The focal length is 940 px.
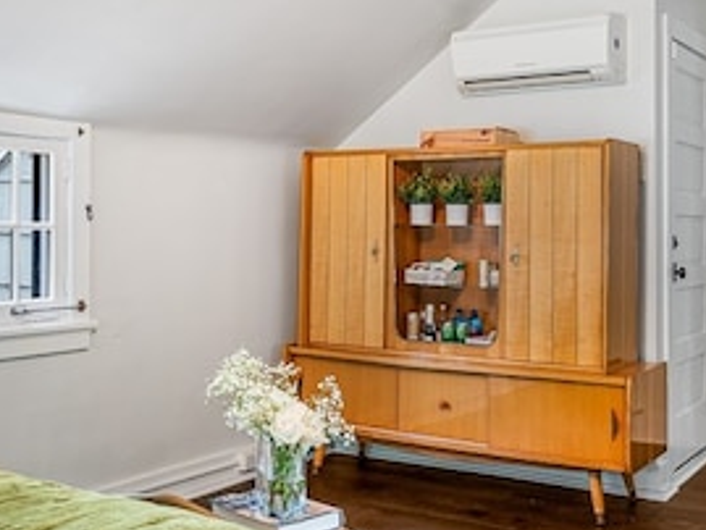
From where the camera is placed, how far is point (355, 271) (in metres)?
4.33

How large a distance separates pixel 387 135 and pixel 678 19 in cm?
150

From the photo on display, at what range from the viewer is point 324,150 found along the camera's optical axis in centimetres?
463

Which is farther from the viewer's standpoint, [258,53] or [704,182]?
[704,182]

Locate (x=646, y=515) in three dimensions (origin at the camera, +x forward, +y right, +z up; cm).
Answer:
(375, 119, -101)

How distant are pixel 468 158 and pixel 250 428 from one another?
2022 millimetres

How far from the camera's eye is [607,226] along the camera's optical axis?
145 inches

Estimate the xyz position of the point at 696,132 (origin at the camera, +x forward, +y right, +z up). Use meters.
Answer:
(4.44, 1.66, 0.64)

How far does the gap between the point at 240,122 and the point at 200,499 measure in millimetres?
1661

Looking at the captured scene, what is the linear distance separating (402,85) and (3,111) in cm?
199

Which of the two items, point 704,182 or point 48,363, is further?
point 704,182

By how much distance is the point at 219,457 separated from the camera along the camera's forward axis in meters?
4.26

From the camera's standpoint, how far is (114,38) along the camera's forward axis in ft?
10.8

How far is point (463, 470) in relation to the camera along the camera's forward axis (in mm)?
4432

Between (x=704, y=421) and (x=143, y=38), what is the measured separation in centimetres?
320

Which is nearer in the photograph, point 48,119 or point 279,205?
point 48,119

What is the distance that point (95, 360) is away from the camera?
3754 mm

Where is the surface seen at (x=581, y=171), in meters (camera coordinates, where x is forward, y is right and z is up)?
(3.75, 0.93, 0.38)

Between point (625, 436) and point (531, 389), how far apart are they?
43 cm

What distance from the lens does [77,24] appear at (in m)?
3.16

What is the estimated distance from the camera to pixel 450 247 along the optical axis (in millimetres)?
4370
